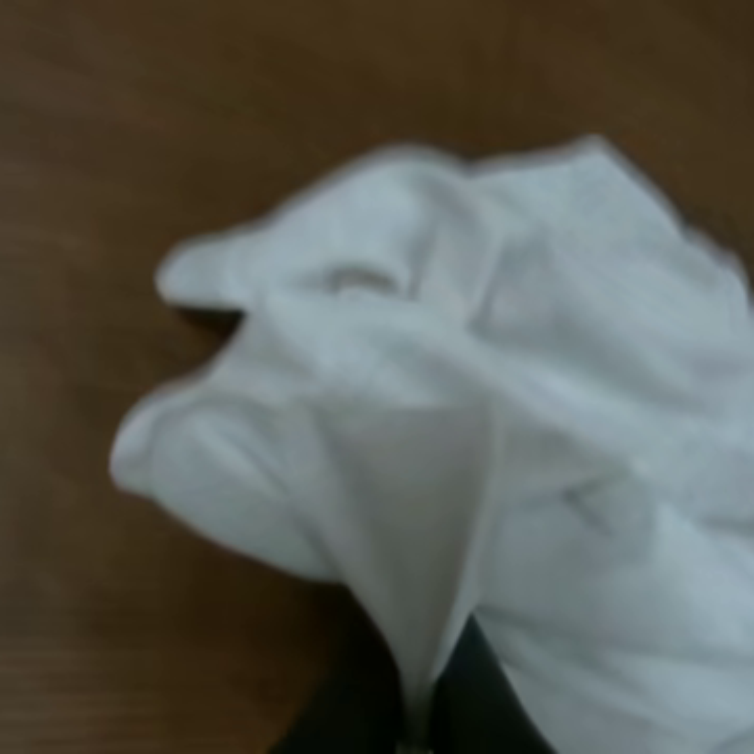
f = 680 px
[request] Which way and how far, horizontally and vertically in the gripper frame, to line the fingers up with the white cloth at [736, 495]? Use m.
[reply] Move the gripper 0.096 metres to the right and 0.050 metres down.
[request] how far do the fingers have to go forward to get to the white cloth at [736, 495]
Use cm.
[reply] About 9.8 centimetres along the axis.
